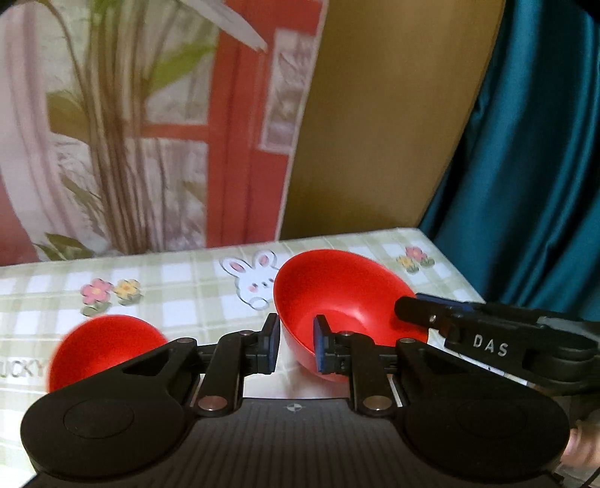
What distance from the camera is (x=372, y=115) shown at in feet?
1.18

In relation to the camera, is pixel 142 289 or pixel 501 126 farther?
pixel 501 126

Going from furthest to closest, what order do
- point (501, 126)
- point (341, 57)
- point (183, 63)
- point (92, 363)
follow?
point (501, 126) > point (341, 57) > point (183, 63) > point (92, 363)

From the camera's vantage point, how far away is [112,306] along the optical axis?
10.31 inches

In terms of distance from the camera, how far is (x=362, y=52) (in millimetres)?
289

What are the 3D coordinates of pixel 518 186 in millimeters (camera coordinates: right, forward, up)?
(395, 370, 120)

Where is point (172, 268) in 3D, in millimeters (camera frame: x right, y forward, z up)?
(-157, 327, -19)

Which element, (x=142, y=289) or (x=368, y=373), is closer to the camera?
(x=368, y=373)

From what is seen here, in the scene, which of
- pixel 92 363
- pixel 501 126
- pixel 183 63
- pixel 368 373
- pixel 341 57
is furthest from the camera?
pixel 501 126

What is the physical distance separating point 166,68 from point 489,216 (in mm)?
546

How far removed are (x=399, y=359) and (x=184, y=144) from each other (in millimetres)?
307

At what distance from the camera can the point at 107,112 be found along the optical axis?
0.716 feet

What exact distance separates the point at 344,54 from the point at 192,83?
7.54 inches

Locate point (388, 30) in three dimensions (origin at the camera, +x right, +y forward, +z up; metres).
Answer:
(0.123, 0.270, 0.300)

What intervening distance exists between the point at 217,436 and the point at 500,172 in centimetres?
53.4

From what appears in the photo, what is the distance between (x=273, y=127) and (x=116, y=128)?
186 millimetres

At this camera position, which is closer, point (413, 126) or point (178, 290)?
point (178, 290)

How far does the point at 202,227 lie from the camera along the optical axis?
380 millimetres

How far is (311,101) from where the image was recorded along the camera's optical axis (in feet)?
1.05

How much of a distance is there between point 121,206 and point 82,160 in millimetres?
87

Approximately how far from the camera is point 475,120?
0.40 metres

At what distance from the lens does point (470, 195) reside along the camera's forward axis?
0.44 m

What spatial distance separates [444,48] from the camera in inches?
11.63
